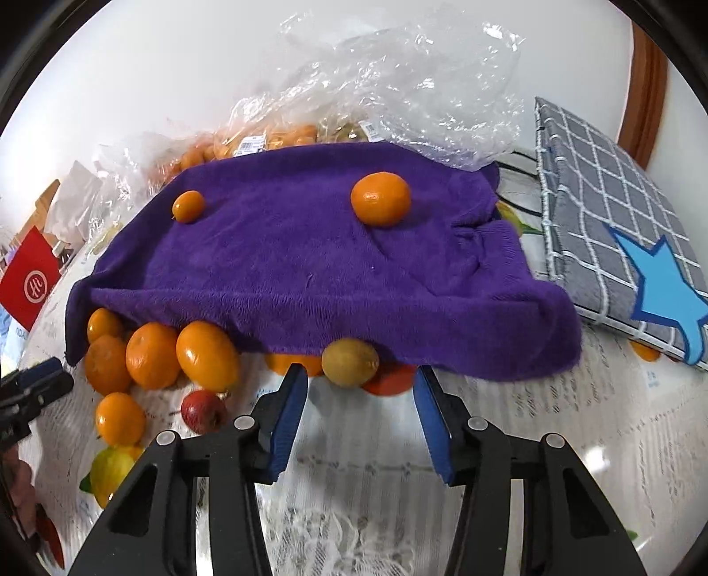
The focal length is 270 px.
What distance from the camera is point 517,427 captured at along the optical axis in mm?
103

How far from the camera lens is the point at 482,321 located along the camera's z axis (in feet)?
0.34

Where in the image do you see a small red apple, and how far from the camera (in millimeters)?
[204, 410], 102 millimeters

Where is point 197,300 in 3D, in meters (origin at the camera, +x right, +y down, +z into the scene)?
(-0.081, 0.000, 0.120)

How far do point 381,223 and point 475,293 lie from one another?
7.9 cm

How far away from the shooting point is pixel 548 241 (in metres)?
0.16

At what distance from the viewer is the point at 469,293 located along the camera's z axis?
147 mm

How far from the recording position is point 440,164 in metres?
0.21

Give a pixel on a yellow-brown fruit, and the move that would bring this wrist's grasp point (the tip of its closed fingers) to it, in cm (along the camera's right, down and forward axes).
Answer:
(350, 361), offset (-0.5, -1.1, -1.6)

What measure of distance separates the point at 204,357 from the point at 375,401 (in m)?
0.09

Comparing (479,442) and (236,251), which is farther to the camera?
(236,251)

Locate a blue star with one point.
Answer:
(620, 231)

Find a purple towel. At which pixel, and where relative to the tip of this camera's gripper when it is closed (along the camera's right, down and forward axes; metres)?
(310, 266), offset (-0.032, -0.059, 0.045)

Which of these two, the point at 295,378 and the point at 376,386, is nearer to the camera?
the point at 295,378

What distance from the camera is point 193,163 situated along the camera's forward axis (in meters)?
0.33

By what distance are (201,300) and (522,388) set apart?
0.547 ft

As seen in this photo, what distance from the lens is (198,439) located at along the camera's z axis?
0.07 metres

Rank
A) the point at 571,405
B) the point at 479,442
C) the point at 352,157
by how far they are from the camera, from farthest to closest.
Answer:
the point at 352,157
the point at 571,405
the point at 479,442

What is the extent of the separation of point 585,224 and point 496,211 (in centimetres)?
10.7

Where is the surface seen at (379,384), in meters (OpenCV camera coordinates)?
(0.010, 0.040, 0.127)

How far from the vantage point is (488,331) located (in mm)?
106
